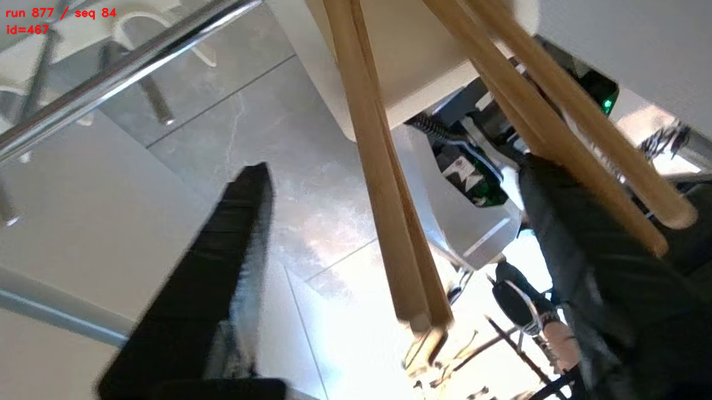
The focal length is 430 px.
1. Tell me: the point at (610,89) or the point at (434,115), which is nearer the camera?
the point at (434,115)
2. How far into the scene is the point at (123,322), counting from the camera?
approximately 15.4 in
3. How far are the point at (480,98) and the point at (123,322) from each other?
approximately 21.8 in
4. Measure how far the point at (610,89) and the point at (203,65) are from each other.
approximately 28.3 in
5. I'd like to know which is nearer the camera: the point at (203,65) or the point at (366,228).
the point at (203,65)
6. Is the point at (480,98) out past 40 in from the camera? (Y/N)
N
